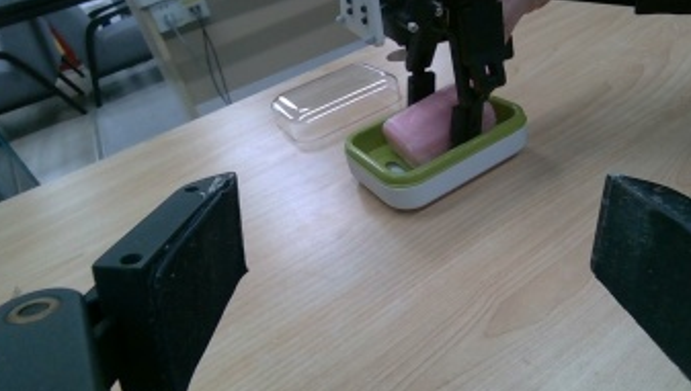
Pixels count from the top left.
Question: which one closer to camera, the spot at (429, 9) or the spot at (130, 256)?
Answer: spot at (130, 256)

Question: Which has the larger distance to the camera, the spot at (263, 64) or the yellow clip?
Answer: can't see any yellow clip

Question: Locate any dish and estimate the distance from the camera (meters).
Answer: (431, 175), 0.32 metres

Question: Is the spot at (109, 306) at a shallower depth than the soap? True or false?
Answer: true

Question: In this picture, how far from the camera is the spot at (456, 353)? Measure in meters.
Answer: 0.23

